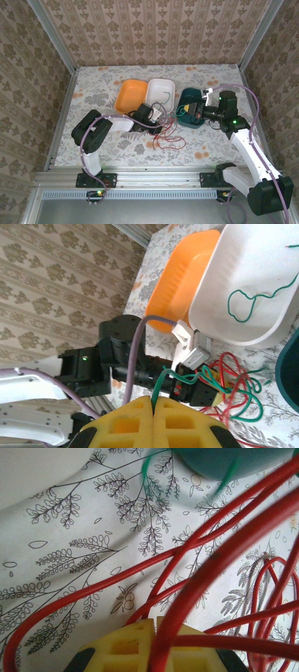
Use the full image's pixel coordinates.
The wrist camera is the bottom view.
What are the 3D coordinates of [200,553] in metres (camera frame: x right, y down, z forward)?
(0.033, -0.005, 0.121)

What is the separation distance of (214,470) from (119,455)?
0.192 feet

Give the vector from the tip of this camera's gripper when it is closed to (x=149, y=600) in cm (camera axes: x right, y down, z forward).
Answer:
(-0.3, -1.3, 0.2)

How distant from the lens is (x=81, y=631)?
0.082 meters

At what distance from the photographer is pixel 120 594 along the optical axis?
3.66 inches

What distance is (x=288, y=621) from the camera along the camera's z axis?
0.157 meters

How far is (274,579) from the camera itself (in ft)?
0.499

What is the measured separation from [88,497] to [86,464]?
0.018 meters

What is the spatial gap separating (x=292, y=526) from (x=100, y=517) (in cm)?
19.0

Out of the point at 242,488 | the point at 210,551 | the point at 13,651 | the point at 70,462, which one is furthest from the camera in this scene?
the point at 242,488

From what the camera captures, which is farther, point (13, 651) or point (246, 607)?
point (246, 607)

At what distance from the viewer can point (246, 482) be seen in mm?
156

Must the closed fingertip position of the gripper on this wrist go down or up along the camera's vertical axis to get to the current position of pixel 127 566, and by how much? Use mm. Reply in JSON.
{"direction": "up", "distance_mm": 31}

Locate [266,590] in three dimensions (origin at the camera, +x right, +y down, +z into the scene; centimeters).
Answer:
(9.5, 2.5, 14.9)

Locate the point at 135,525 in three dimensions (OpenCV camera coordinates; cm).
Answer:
(-0.9, -1.9, 10.2)

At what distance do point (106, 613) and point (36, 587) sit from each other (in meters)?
0.033

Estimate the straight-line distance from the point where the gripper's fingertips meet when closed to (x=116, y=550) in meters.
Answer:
0.044

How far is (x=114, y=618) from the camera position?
9.0cm

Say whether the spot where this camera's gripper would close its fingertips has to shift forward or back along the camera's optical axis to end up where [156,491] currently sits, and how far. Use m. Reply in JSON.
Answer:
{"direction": "forward", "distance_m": 0.018}

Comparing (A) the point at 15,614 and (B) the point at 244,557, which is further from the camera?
(B) the point at 244,557

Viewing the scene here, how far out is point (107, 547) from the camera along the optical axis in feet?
0.306

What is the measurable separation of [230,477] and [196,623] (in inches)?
3.82

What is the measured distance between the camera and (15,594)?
0.240ft

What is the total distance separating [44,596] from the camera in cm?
7.8

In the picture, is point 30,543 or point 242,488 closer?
point 30,543

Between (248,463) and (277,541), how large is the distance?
0.315 ft

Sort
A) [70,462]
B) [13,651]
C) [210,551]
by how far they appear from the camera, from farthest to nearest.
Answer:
1. [210,551]
2. [70,462]
3. [13,651]
